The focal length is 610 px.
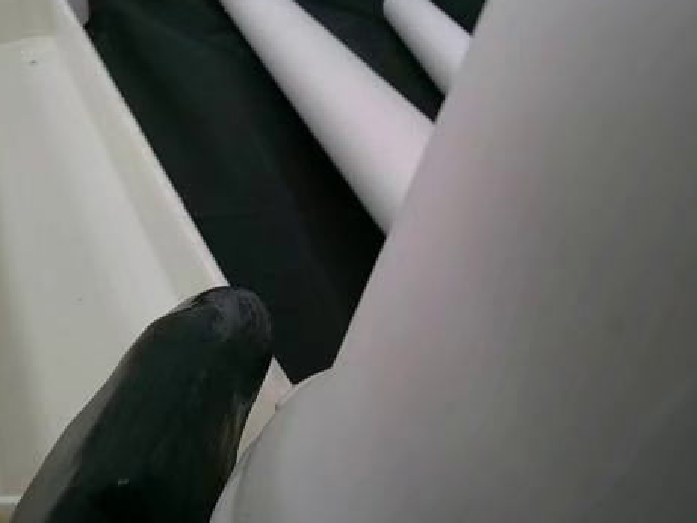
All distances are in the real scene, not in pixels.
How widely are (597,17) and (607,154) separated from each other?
11 millimetres

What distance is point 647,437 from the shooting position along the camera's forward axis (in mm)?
49

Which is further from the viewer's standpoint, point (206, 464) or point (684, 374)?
point (206, 464)

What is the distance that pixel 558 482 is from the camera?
5.5 centimetres

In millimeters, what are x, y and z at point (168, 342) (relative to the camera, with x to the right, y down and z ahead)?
(-21, 9, 72)

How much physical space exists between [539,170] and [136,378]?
1.84 inches

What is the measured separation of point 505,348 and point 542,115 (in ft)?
0.07

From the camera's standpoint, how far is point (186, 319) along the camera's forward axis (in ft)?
0.26

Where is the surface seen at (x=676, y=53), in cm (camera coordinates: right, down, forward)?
(2.4, -1.5, 4.4)

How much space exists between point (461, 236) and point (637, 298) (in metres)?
0.02

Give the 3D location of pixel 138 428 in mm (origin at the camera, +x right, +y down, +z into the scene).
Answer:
(-21, 17, 62)

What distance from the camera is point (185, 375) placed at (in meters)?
0.07

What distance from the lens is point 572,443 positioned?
5.2 centimetres

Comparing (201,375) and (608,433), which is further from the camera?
(201,375)

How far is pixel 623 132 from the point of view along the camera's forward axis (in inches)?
1.84

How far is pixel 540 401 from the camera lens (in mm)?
52

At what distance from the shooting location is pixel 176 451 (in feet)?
0.20

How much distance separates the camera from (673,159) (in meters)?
0.04

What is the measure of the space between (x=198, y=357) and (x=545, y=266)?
41mm

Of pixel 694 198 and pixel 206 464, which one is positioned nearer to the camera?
pixel 694 198
